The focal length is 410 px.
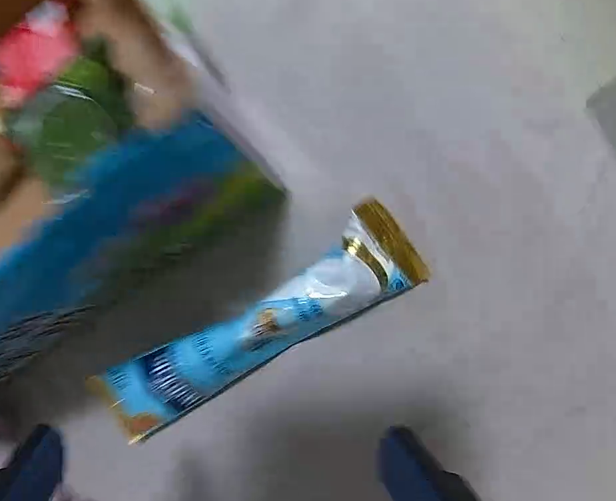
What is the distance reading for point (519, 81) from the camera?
20.3cm

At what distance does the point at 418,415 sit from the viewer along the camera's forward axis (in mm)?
194

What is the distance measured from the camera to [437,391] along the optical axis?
0.638 feet

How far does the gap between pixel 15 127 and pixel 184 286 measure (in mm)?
132

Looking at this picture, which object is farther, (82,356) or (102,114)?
(82,356)

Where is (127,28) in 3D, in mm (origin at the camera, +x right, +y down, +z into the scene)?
(-113, -160, 237)

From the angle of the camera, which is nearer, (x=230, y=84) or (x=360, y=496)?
(x=360, y=496)

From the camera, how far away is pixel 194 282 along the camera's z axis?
216mm

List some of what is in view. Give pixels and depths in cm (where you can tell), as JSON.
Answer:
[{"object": "box", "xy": [116, 248]}, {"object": "light-blue packet", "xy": [263, 322], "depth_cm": 19.3}]

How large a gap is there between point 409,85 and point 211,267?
15.0 centimetres

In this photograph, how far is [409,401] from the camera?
7.72 inches

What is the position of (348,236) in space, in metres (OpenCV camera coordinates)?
(0.020, -0.007, 0.200)

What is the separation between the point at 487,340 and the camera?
0.635 ft

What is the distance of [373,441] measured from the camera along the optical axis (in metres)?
0.197

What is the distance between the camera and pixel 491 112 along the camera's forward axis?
0.204 meters

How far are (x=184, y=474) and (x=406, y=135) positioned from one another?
9.02 inches

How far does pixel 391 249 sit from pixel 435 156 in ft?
0.189
